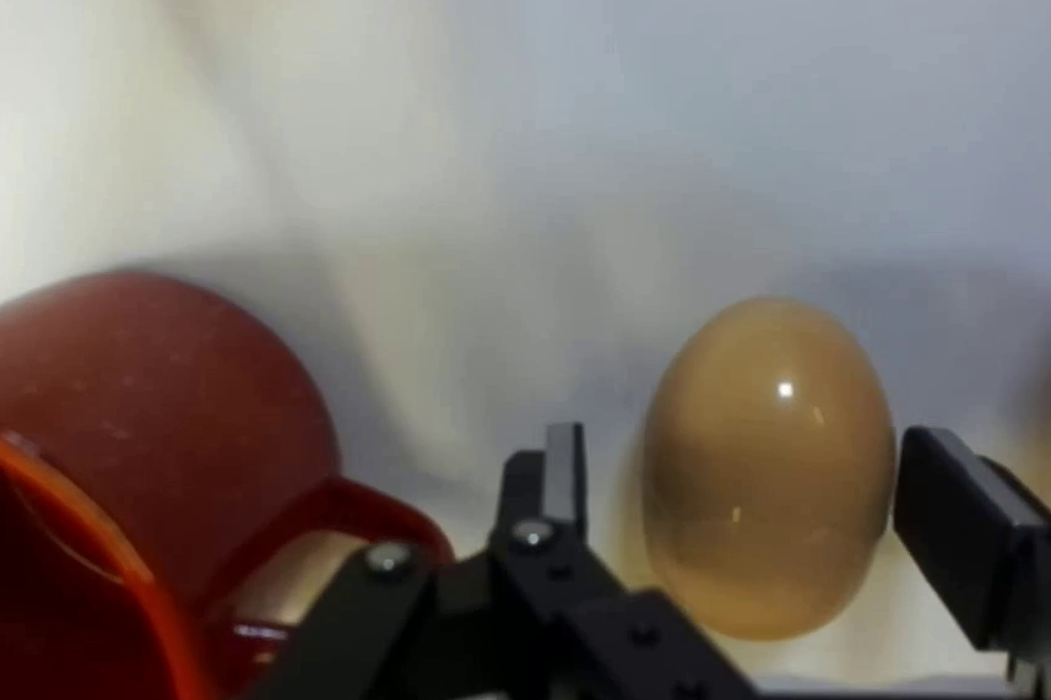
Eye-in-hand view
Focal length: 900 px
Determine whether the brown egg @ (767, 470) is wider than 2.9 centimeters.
yes
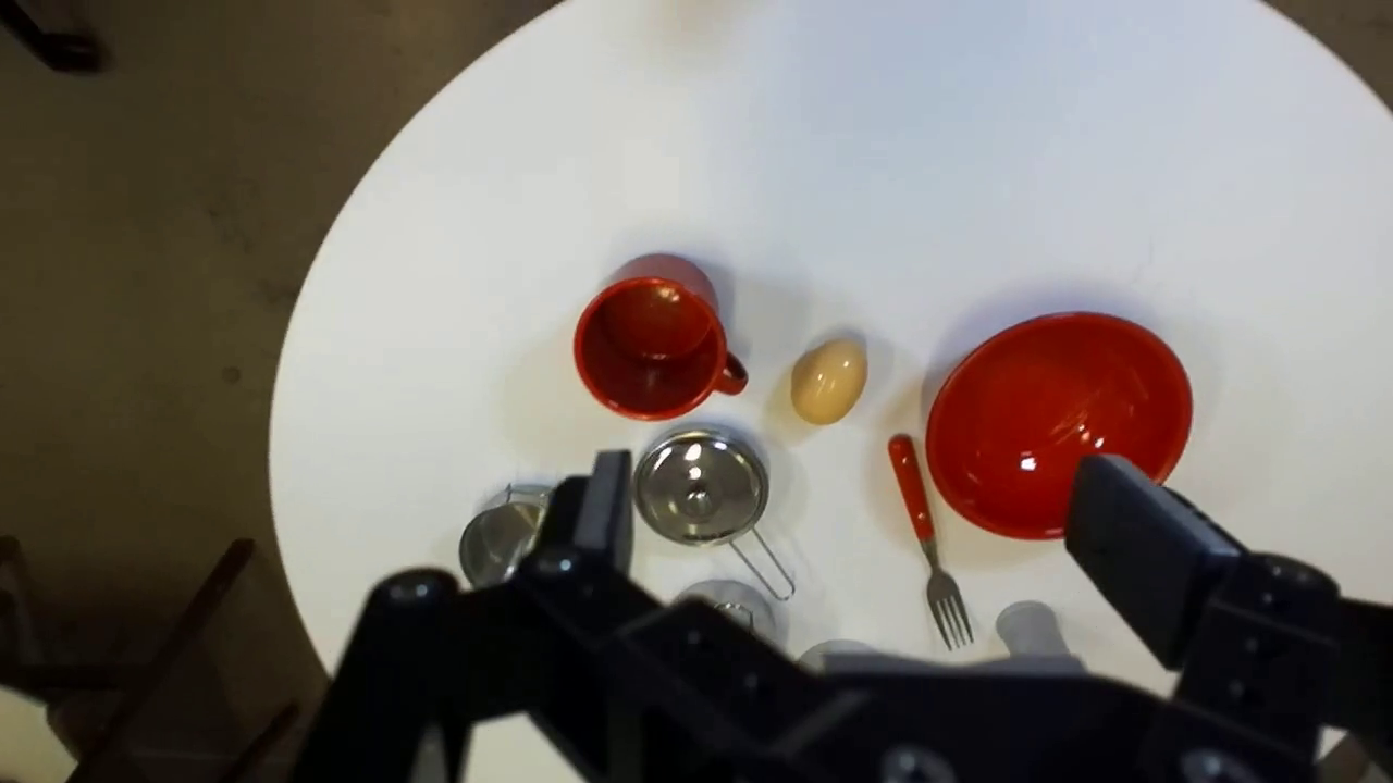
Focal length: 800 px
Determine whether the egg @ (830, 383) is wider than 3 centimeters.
yes
